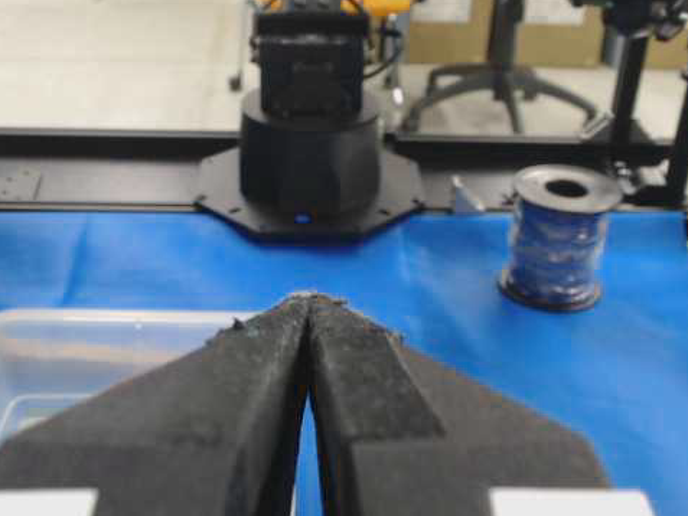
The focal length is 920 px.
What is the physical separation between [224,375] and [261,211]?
0.650 m

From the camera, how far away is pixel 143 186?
0.839 meters

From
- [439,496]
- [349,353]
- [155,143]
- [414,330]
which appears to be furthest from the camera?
[155,143]

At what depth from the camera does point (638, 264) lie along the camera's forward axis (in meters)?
0.742

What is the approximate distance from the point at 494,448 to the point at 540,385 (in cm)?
52.5

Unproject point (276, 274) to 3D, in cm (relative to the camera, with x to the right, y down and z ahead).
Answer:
(-5.2, 1.3, 69.8)

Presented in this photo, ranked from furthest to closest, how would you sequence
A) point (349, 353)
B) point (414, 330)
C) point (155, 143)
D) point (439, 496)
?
point (155, 143) → point (414, 330) → point (349, 353) → point (439, 496)

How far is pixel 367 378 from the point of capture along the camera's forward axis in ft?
0.375

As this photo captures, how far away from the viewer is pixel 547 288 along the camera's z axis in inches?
26.66

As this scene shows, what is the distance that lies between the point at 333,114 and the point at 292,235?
10.4cm

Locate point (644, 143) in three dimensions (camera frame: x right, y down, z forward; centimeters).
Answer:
(29.4, -11.2, 91.8)

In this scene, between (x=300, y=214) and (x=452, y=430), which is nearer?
(x=452, y=430)

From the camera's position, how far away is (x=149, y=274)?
689 millimetres

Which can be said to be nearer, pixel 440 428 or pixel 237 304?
pixel 440 428

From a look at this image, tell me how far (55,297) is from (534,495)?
2.021ft

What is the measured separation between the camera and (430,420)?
99 mm

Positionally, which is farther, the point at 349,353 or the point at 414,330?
the point at 414,330

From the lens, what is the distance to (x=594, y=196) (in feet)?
2.207

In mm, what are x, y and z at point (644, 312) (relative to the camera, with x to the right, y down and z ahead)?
(219, 40, 681)

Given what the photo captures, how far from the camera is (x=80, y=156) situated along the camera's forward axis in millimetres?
896

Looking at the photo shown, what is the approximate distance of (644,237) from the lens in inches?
30.47

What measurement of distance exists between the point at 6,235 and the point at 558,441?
0.706 m

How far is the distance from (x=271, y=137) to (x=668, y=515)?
404mm
